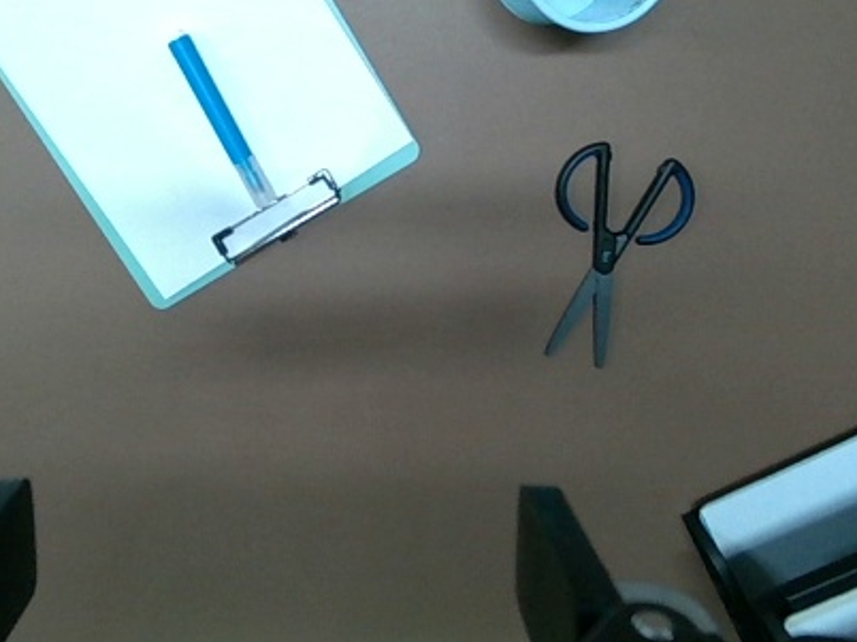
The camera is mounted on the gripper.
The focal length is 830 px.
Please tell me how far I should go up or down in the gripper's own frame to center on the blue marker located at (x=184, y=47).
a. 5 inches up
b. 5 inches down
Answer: a
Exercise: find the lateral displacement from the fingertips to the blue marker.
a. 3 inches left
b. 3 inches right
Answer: a
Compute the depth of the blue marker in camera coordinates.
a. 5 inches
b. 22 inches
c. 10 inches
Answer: b
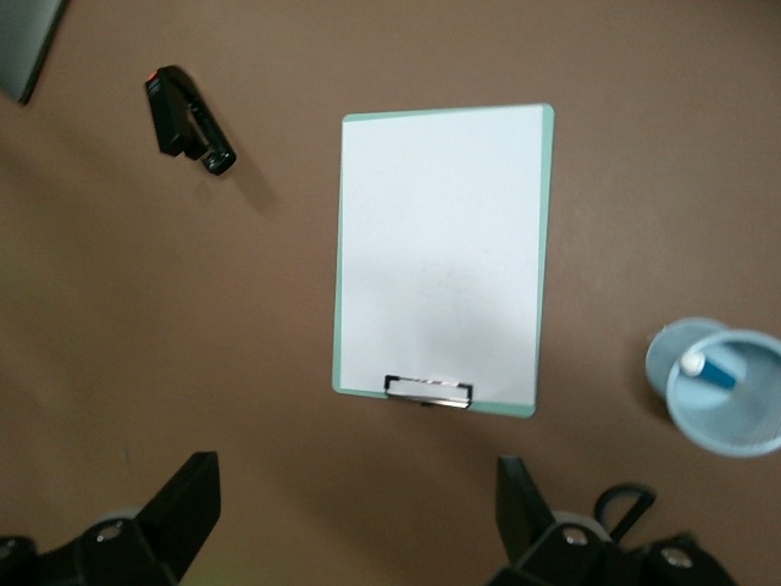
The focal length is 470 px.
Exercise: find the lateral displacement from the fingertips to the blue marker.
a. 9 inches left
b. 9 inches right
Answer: b
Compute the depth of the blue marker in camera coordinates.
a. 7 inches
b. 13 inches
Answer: b
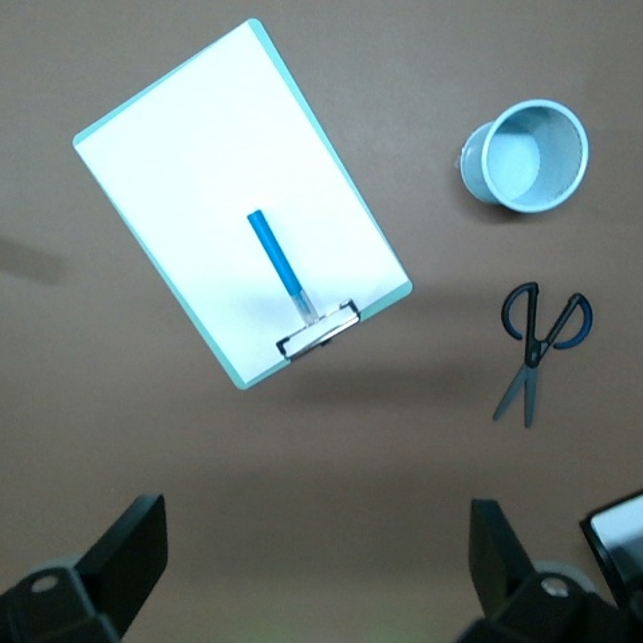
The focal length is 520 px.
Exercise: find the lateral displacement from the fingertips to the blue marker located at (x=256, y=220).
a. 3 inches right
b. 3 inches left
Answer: b
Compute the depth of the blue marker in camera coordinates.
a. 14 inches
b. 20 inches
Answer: b
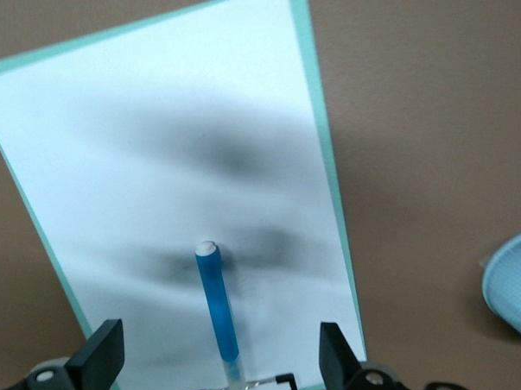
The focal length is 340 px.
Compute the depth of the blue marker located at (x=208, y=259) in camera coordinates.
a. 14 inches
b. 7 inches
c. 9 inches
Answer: c
